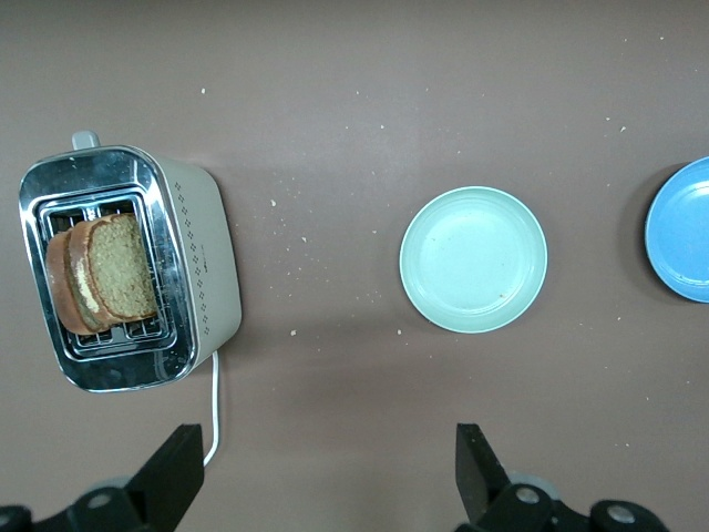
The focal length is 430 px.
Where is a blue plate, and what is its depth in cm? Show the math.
Pixel: (684, 232)
Endpoints: (676, 172), (676, 293)
Apparent size = 293 - 172 = 121 px
Physical size: about 16.0 cm
Distance = focal length * physical size / apparent size = 430 * 16.0 / 121 = 56.9 cm
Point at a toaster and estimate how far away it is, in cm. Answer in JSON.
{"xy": [206, 267], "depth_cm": 48.8}
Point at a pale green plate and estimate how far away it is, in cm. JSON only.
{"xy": [474, 259], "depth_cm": 58.8}
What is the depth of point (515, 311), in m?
0.586
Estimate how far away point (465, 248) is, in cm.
58.7
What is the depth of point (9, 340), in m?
0.625
